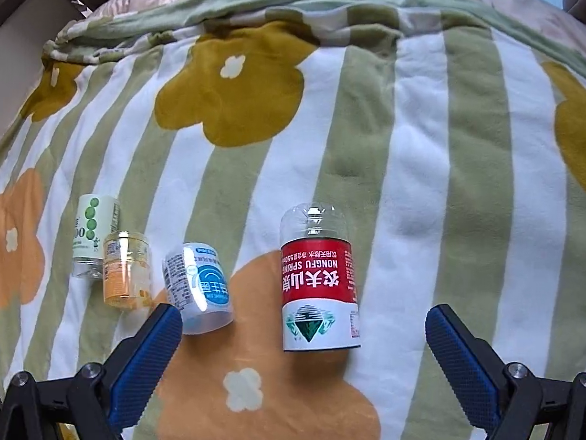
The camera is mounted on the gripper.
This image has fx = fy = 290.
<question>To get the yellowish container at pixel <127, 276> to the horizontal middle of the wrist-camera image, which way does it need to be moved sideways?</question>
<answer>right</answer>
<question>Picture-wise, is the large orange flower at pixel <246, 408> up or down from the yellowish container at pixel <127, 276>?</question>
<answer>down</answer>
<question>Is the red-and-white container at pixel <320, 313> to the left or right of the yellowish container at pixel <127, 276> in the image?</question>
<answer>right</answer>
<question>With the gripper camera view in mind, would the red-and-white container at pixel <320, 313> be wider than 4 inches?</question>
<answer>no</answer>
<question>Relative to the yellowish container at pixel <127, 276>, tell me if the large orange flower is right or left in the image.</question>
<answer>right</answer>
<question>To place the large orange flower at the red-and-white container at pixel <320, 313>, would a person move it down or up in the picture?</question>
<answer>up</answer>
